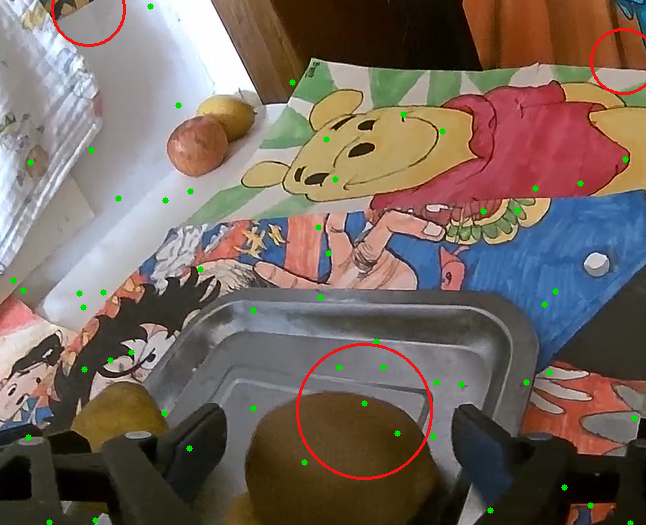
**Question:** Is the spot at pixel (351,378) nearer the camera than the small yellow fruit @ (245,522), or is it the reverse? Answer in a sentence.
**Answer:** Between the spot at pixel (351,378) and the small yellow fruit @ (245,522), the lens is nearest to the small yellow fruit @ (245,522).

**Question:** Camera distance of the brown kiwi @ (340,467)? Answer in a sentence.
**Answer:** The brown kiwi @ (340,467) lies at roughly 12.7 cm from the camera.

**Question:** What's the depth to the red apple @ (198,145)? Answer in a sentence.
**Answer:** The red apple @ (198,145) has a depth from the camera of 48.5 cm.

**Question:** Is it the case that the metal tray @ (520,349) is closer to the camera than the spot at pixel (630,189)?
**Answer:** Yes.

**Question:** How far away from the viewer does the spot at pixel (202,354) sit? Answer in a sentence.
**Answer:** The spot at pixel (202,354) appears at a camera distance of 27.5 cm.

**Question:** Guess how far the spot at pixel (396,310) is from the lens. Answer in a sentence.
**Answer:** The depth of the spot at pixel (396,310) is 21.9 cm.

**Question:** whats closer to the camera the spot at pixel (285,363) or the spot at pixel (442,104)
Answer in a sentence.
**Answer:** Weighing the spot at pixel (285,363) against the spot at pixel (442,104) for camera distance, the nearer is the spot at pixel (285,363).

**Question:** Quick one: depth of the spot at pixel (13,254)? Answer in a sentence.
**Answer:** Measured from the camera, the spot at pixel (13,254) is 40.3 cm away.

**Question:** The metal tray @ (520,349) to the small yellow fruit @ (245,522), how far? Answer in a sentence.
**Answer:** distance from the metal tray @ (520,349) to the small yellow fruit @ (245,522) is roughly 11.7 cm

